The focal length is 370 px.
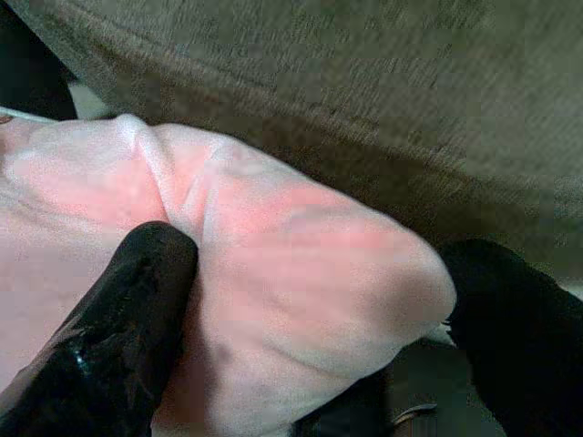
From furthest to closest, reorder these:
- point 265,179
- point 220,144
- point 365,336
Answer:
1. point 220,144
2. point 265,179
3. point 365,336

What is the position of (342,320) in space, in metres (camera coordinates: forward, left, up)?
(0.065, -0.009, -0.019)

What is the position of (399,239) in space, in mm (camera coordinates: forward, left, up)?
(71, -21, -5)

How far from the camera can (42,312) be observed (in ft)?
0.299

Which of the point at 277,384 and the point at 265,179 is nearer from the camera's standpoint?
the point at 277,384

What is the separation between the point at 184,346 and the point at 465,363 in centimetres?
5.9

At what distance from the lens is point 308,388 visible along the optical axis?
0.068 m

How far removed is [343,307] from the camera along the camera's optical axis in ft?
0.217

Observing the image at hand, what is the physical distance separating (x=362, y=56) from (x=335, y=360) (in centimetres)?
7.0

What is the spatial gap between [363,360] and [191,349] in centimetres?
3.5

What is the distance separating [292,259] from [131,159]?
66 mm

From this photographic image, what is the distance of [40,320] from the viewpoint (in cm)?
9.0

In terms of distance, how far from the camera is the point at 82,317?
2.50 inches

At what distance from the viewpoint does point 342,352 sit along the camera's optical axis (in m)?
0.066

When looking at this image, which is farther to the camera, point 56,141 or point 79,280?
point 56,141

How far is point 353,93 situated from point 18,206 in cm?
9.9

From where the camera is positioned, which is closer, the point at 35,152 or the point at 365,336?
the point at 365,336

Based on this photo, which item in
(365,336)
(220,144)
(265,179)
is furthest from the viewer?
(220,144)

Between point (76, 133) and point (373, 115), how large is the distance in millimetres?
97

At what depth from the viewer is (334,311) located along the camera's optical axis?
66 millimetres

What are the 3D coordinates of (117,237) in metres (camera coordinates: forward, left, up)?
(0.098, 0.046, -0.006)

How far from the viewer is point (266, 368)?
70 millimetres

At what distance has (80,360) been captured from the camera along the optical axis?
53 millimetres
